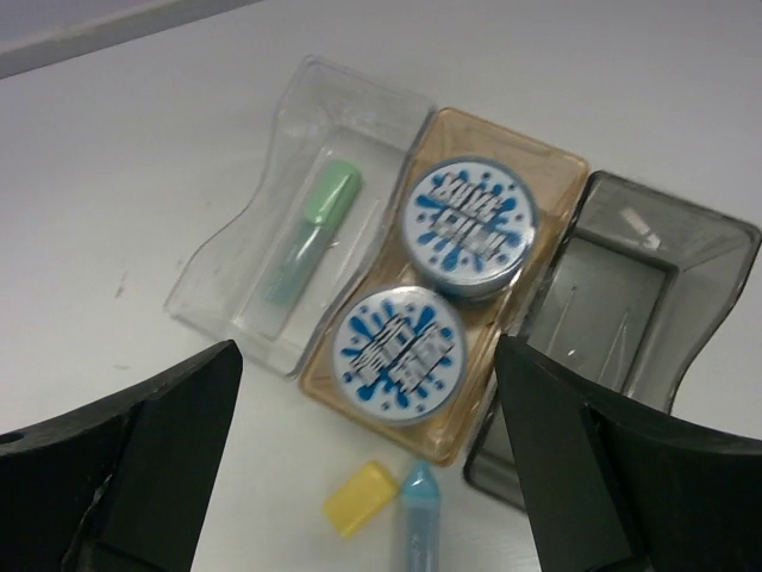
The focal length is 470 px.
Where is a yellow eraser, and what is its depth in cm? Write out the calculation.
Location: (372, 487)
Edges: (332, 523), (389, 472)
Size in pixels = sqrt((389 - 332)^2 + (523 - 472)^2) = 76 px
Actual size ≈ 4.1 cm
Distance = focal length * actual size / size in pixels = 470 * 4.1 / 76 = 25.4 cm
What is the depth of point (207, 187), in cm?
32.1
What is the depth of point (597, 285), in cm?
27.5
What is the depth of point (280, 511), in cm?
27.3
